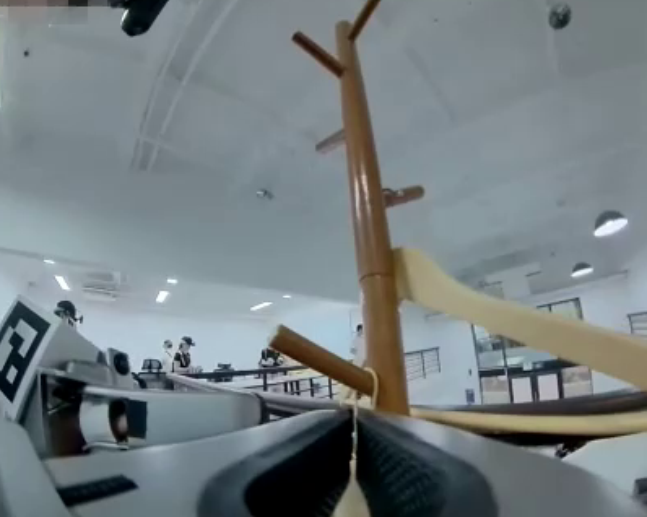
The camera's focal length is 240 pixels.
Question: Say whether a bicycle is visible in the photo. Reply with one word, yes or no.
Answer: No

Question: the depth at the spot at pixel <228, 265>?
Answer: 3.25 m, roughly.

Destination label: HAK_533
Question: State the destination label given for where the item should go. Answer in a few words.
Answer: HAK_533

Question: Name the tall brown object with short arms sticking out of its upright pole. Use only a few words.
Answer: A wooden coat rack

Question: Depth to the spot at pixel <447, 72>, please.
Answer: 2.02 m from the camera.

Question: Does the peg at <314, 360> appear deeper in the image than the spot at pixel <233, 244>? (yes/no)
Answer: No.

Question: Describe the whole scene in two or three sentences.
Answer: A wrist or gripper camera looks up past dark gripper fingers at a brown wooden stand with several short pegs. A cream-coloured strap extends to the right, and a thin cord loop hangs near the lowest peg. Behind is a bright, white-walled room with ceiling lights, railings and some equipment in the distance.

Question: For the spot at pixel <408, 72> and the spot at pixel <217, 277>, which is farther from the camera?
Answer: I'd go with the spot at pixel <217, 277>.

